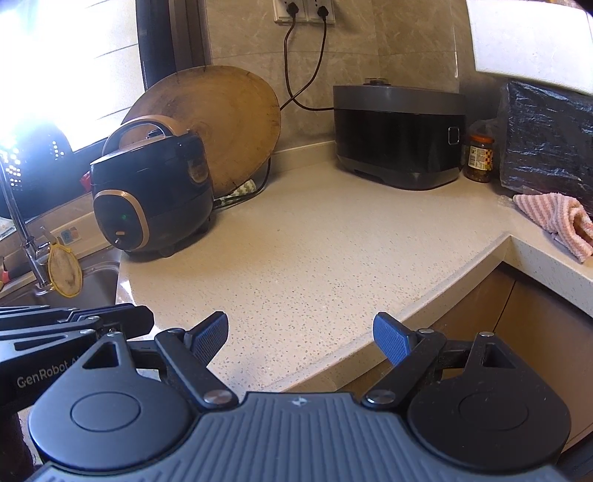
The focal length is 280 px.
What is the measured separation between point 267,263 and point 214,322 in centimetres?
26.4

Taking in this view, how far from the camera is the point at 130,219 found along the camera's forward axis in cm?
34.8

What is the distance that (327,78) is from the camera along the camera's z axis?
716 millimetres

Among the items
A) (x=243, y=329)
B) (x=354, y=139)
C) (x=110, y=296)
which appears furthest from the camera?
(x=354, y=139)

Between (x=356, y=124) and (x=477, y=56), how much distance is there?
328 mm

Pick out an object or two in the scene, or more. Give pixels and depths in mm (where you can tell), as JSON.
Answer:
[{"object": "black plastic-wrapped box", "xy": [549, 145]}, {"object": "pink striped cloth", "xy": [556, 219]}, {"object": "black cooker", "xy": [398, 134], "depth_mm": 509}, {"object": "jar", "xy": [480, 156], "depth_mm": 545}]

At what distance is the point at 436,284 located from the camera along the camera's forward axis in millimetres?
302

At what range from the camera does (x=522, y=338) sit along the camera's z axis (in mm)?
390

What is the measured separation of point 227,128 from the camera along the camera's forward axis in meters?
0.56

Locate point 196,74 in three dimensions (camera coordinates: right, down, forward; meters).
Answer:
(-0.243, -0.415, 0.515)

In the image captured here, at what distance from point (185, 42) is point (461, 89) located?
773 mm

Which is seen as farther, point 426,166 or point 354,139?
point 354,139

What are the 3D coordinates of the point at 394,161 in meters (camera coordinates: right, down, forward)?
(0.200, -0.193, 0.545)

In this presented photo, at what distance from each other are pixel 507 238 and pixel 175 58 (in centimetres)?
87.2

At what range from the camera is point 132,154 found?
323mm

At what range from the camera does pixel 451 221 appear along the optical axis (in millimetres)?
427

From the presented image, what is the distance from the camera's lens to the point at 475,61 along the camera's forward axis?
0.37 m

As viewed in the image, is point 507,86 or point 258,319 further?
point 507,86
